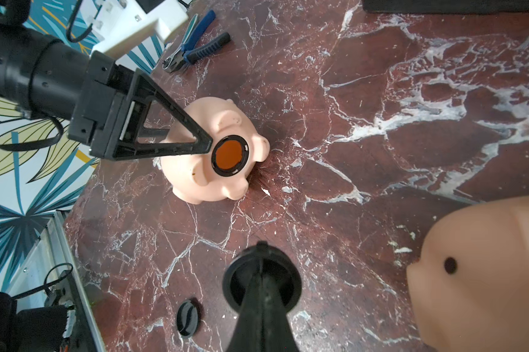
[request] How far is the held disc at [238, 282] laterally from where the fingertips are, in m?
[reply] left 0.011
[request] Camera distance of the held disc at [238, 282], in m? Leave out the unit.
[reply] 0.094
